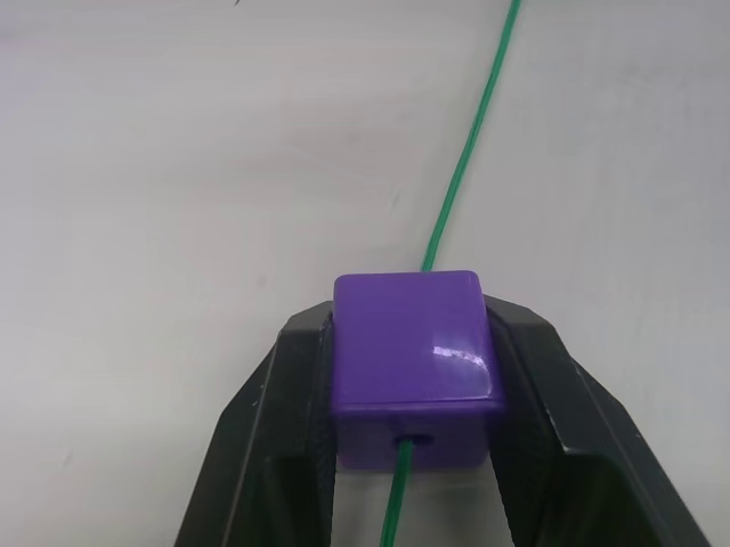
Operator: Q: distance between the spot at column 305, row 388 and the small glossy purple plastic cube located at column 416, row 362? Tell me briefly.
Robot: I get 2.1 cm.
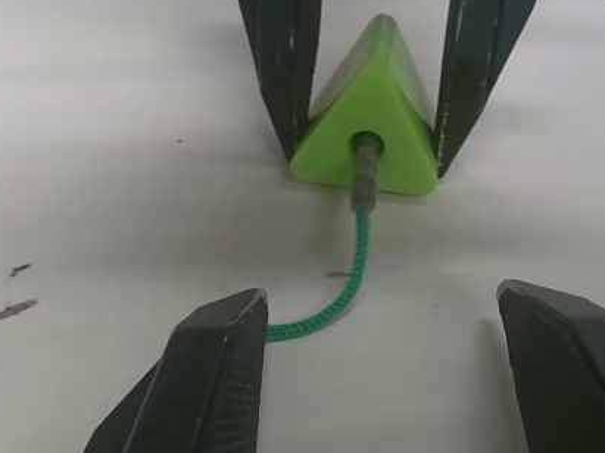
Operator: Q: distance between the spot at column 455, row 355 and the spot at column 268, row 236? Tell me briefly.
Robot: I get 4.5 cm.
